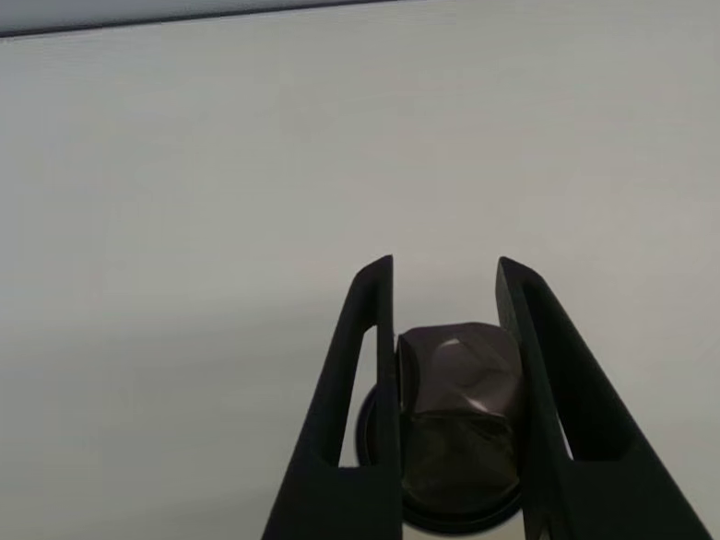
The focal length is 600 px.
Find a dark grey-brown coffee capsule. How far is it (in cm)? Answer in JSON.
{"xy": [459, 407], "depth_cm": 8.9}
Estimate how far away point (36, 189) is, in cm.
23.0
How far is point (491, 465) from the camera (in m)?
0.092
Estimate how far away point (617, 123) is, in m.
0.249
